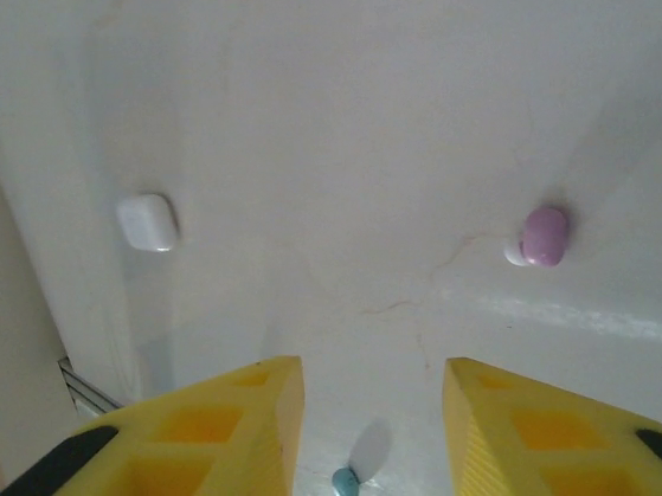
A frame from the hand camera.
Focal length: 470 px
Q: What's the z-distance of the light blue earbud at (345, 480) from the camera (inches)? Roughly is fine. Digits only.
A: 12
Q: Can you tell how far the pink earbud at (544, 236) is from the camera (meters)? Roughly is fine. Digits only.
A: 0.16
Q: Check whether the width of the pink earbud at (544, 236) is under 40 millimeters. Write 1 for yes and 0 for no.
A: 1
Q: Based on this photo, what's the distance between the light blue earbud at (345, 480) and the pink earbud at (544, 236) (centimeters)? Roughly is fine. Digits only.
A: 23
